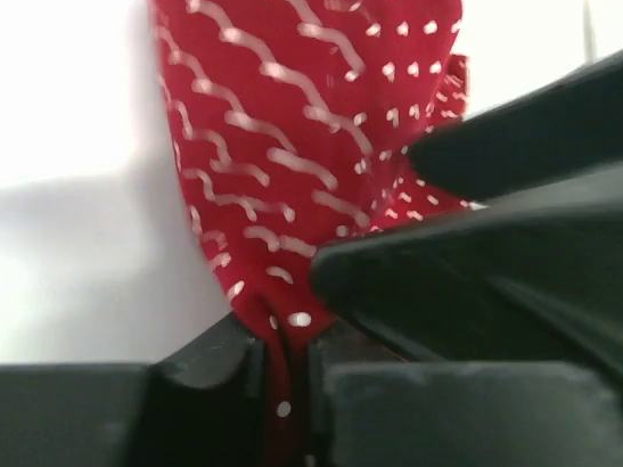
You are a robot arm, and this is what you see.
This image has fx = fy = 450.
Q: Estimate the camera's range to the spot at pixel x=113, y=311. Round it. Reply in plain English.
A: Maybe 15 centimeters.
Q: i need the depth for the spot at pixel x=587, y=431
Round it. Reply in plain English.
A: The depth is 3 centimeters.
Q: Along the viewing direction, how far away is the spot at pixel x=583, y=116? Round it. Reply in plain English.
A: 10 centimeters.
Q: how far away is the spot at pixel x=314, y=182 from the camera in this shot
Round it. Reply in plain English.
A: I'd say 13 centimeters.
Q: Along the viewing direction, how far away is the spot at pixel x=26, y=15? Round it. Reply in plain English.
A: 13 centimeters from the camera.
